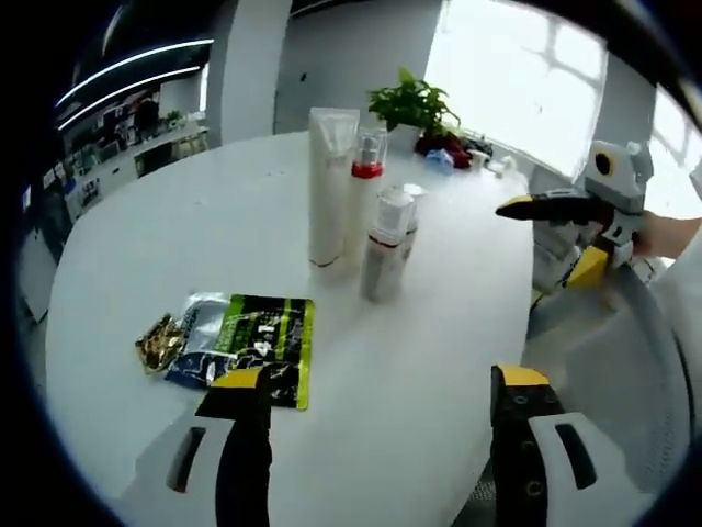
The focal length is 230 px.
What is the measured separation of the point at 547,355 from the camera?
22.3 cm

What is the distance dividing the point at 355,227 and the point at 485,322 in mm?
193

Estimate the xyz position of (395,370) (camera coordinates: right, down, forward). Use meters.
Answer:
(0.020, 0.092, 0.199)

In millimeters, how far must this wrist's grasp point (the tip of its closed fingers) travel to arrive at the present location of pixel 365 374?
80

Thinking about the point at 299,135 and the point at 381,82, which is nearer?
the point at 299,135

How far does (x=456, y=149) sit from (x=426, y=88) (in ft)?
1.022

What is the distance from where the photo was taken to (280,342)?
19.8 centimetres

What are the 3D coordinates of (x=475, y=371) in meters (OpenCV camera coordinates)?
(0.105, 0.103, 0.205)

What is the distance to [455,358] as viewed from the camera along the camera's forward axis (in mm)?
216

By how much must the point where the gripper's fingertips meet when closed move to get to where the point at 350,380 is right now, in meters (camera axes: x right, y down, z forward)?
(-0.017, 0.045, 0.061)

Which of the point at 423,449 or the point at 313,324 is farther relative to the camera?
the point at 313,324

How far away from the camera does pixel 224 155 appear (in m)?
0.638

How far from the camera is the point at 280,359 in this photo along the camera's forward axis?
18.5 centimetres

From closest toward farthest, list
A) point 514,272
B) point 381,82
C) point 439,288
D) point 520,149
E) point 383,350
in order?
1. point 383,350
2. point 439,288
3. point 514,272
4. point 520,149
5. point 381,82

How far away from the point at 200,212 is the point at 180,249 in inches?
4.71

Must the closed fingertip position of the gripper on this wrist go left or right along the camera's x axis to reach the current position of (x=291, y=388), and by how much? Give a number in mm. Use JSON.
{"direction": "left", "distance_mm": 66}

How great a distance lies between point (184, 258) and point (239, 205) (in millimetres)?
162

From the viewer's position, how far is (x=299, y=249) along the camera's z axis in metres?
0.305

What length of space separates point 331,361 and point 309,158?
17.4 cm

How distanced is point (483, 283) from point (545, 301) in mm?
108

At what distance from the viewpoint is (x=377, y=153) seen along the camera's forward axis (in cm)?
21.6

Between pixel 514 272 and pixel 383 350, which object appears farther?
pixel 514 272

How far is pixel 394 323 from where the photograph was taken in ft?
0.788

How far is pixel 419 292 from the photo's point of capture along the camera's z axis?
281 millimetres

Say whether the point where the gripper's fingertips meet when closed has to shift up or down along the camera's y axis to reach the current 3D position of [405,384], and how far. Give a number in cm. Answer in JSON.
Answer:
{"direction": "down", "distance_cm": 5.2}

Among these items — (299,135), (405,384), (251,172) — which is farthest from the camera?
(299,135)

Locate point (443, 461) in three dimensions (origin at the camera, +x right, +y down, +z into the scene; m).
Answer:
(0.057, 0.156, 0.135)
